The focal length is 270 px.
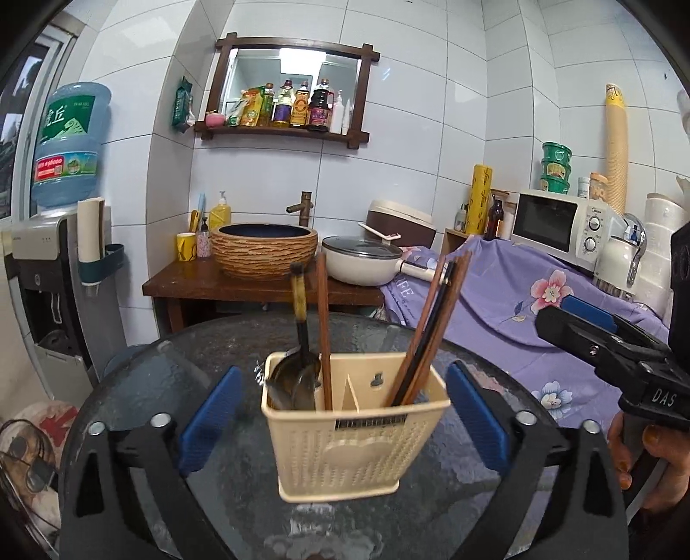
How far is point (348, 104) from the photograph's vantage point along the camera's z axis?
1.000 m

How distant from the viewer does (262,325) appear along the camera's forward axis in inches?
22.43

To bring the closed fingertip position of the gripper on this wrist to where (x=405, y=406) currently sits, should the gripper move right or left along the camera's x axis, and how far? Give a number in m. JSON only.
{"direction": "right", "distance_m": 0.056}

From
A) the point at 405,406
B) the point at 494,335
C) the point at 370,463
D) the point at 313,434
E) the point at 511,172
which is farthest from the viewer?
the point at 511,172

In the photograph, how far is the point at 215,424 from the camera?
0.084 meters

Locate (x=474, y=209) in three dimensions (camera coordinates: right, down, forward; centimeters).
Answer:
(62.2, -38.5, 112.4)

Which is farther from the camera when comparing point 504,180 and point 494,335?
point 504,180

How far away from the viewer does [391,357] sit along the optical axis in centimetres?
23.6

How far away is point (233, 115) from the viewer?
83.9 centimetres

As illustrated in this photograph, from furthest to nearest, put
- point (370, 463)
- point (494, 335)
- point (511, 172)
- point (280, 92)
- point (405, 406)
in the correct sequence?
point (511, 172)
point (280, 92)
point (494, 335)
point (405, 406)
point (370, 463)

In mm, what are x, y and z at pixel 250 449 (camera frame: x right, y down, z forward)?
(-116, 196, 266)

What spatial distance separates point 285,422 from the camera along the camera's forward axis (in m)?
0.156

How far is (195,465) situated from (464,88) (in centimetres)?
168.2

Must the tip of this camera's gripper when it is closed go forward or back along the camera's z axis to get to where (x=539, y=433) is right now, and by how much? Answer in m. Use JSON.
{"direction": "back", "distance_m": 0.073}

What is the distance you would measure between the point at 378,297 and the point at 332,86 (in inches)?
38.53

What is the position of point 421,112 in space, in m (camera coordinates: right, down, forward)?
(0.384, -0.886, 1.068)

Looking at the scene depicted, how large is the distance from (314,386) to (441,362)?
385mm

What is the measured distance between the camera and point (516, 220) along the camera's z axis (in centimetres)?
93.3

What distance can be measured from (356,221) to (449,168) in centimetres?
58.1

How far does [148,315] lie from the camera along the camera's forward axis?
75.4cm

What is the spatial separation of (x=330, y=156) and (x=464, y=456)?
3.836ft

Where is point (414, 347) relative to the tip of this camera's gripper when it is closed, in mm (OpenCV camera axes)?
(64, 19, 103)

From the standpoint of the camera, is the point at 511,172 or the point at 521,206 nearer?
the point at 521,206

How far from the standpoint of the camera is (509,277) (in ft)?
2.766

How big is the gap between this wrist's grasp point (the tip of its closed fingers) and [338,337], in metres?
0.442

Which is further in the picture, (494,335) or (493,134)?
(493,134)

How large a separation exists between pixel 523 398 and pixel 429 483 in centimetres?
28.6
